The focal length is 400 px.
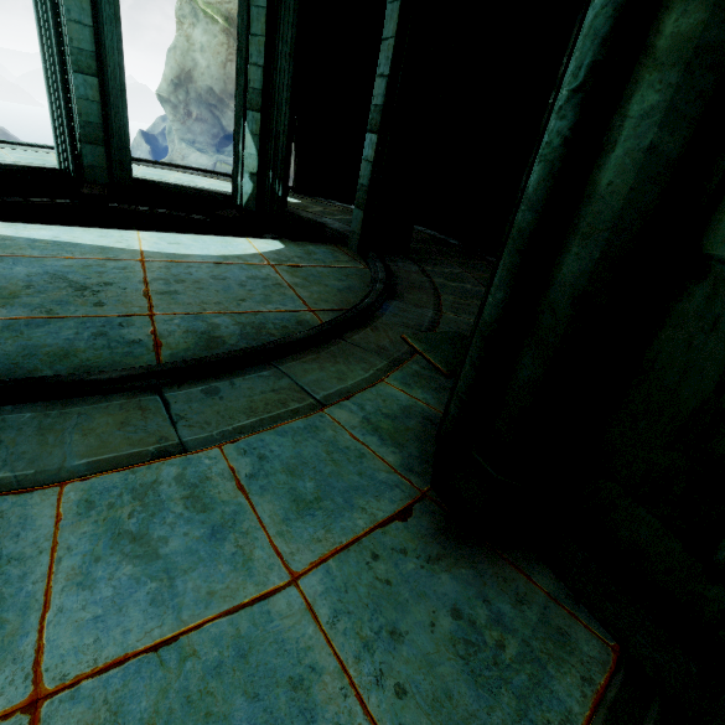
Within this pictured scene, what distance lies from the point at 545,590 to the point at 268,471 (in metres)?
1.53

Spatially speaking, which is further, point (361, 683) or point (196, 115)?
point (196, 115)

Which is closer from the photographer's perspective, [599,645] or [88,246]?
[599,645]

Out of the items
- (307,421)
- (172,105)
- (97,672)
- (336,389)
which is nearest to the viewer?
(97,672)

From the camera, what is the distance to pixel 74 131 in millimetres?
7821

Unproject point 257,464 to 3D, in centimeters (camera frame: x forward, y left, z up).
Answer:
(230, 60, -58)

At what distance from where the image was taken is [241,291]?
4618mm

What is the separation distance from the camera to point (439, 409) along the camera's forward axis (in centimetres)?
313

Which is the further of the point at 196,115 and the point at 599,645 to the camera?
the point at 196,115

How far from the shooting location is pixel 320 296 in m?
4.95

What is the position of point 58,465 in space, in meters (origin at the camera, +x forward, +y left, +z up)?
(2.05, 1.54, -0.52)

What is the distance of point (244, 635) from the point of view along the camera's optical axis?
61.1 inches

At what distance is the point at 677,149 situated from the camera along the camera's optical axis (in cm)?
134

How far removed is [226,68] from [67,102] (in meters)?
45.5

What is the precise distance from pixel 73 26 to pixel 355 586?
1014 centimetres

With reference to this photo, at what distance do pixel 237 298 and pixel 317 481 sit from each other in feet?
9.29

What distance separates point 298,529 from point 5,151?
12155 millimetres

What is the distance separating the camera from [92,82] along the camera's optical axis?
24.4 feet

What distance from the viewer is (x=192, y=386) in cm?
281

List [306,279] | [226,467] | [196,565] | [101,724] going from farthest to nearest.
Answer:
[306,279], [226,467], [196,565], [101,724]

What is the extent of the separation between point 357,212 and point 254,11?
4294mm

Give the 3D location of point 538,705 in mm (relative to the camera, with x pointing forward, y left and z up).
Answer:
(1528, -661, -1285)

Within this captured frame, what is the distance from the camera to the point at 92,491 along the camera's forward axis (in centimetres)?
196
